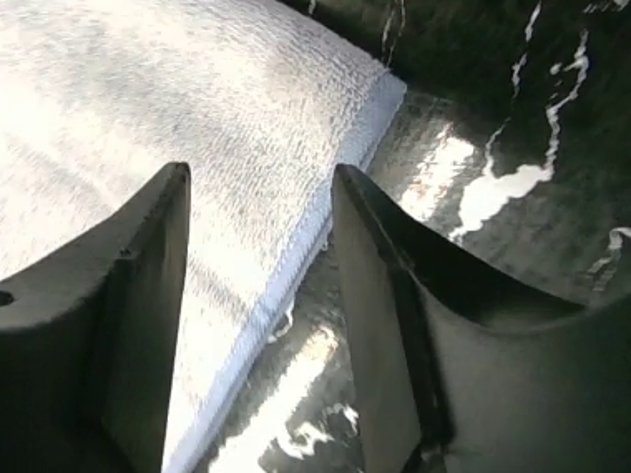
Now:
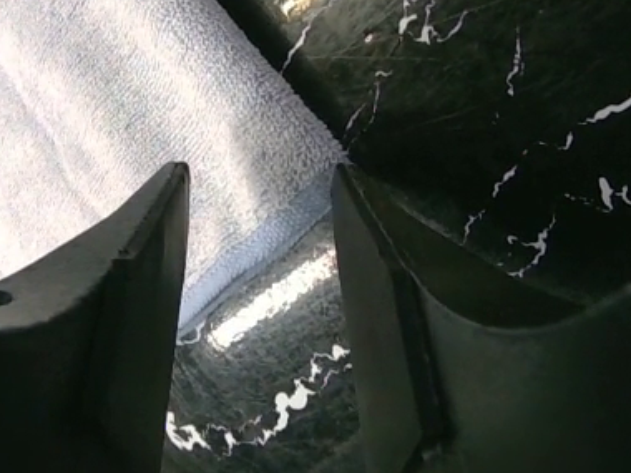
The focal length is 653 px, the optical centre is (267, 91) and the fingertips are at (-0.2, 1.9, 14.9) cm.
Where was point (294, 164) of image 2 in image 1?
[348, 83]
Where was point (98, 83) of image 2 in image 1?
[135, 100]
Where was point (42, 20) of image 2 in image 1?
[61, 65]
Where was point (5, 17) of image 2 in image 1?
[19, 80]
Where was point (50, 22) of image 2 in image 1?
[70, 63]
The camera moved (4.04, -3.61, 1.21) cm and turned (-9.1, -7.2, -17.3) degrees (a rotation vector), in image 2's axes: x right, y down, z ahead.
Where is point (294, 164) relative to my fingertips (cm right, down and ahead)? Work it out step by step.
Match in image 1: (348, 83)
Lens distortion: small
Without the rotation = (348, 83) rotated by (9.1, 7.2, 17.3) degrees = (448, 16)
Disparity in x = 448 − 294 = 154 px
Pixels from centre = 448 − 267 = 181 px
Depth = (focal length × move right − pixels from centre × move ahead) ÷ disparity = (653 × 4.04 − 181 × 1.21) ÷ 154 = (2638.12 − 219.01) ÷ 154 = 2419.11 ÷ 154 = 15.7 cm
Right of the camera = (x − centre x) × depth ÷ focal length = (294 − 267) × 15.7 ÷ 653 = 0.6 cm
Down from the camera = (y − centre y) × depth ÷ focal length = (164 − 91) × 15.7 ÷ 653 = 1.8 cm
From the fingertips = (right, down, depth) − fingertips = (0.6, 1.8, 15.7) − (-0.2, 1.9, 14.9) = (0.8, -0.1, 0.8) cm
Between the fingers? maybe
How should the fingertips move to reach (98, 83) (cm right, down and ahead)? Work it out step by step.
Match in image 1: (135, 100)
Lens distortion: small
Without the rotation = (135, 100) rotated by (9.1, 7.2, 17.3) degrees = (235, -30)
Disparity in x = 235 − 98 = 137 px
Pixels from centre = 235 − 267 = -32 px
Depth = (focal length × move right − pixels from centre × move ahead) ÷ disparity = (653 × 4.04 − (-32) × 1.21) ÷ 137 = (2638.12 − (-38.72)) ÷ 137 = 2676.84 ÷ 137 = 19.5 cm
Right of the camera = (x − centre x) × depth ÷ focal length = (98 − 267) × 19.5 ÷ 653 = -5.0 cm
Down from the camera = (y − centre y) × depth ÷ focal length = (83 − 91) × 19.5 ÷ 653 = -0.2 cm
From the fingertips = (right, down, depth) − fingertips = (-5.0, -0.2, 19.5) − (-0.2, 1.9, 14.9) = (-4.8, -2.1, 4.6) cm
Between the fingers? no
